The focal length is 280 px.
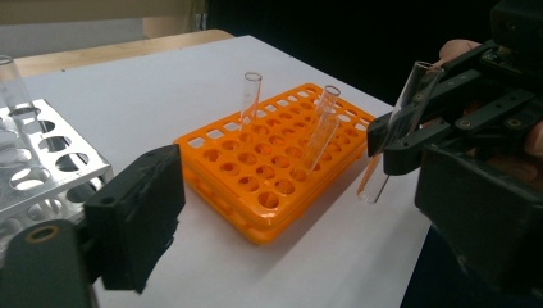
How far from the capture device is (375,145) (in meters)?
0.17

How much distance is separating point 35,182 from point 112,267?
0.14m

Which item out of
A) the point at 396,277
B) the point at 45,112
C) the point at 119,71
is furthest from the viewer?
the point at 119,71

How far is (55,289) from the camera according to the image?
1.90 inches

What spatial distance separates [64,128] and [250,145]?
150 millimetres

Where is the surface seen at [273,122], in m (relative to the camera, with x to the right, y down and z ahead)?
(0.002, -0.036, 0.319)

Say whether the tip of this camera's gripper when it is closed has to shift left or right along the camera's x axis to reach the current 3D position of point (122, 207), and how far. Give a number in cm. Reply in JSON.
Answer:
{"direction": "left", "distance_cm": 4.5}

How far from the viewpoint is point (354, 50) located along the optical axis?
1099mm

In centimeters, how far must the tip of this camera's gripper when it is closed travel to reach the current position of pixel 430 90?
8.9

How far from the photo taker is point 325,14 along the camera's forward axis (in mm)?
1130

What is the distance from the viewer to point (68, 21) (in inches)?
53.13

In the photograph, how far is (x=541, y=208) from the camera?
5.9 cm

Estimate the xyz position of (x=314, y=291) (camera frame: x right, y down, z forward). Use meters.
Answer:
(0.035, 0.113, 0.227)

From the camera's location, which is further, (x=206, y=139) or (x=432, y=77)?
(x=206, y=139)

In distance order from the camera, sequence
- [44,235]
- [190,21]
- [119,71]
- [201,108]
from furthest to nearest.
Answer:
[190,21]
[119,71]
[201,108]
[44,235]

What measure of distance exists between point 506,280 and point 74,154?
0.749ft

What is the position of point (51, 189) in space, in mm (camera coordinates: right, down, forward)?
(-132, 21, 165)

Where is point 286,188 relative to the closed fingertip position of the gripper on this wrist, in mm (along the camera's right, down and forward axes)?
(4, 23, 135)

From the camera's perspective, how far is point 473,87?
187mm

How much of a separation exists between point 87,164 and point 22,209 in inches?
1.62

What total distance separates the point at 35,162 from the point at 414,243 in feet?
1.09

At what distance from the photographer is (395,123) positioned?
161 millimetres

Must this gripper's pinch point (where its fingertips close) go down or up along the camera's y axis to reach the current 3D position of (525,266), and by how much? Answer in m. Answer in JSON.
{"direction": "down", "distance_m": 0.018}

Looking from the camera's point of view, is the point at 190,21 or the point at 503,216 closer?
the point at 503,216

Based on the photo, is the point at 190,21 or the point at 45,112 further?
the point at 190,21

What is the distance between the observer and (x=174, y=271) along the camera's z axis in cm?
21.6

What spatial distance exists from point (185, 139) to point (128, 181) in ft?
0.63
